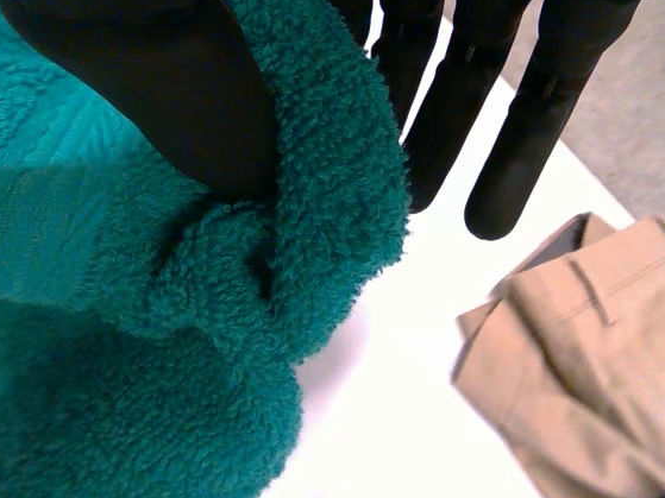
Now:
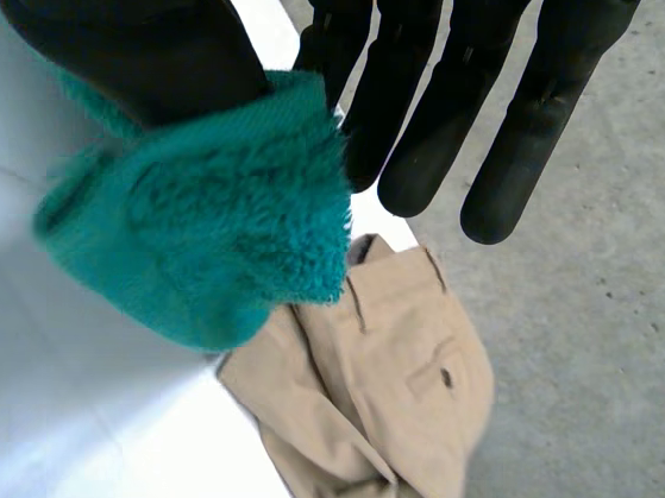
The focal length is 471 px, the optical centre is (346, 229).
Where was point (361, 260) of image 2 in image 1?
[578, 244]
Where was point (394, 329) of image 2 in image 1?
[642, 318]
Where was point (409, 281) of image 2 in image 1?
[647, 259]
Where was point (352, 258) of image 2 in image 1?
[566, 243]
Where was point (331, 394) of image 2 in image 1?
[582, 399]
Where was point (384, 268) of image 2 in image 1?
[612, 248]
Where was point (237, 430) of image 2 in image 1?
[484, 444]
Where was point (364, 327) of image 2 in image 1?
[606, 319]
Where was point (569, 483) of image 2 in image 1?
out of view
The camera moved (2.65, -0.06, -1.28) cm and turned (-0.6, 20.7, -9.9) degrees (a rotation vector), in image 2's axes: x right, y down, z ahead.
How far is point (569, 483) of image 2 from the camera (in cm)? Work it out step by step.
Match in image 1: out of view, so can't triangulate
Estimated depth ≈ 76.6 cm
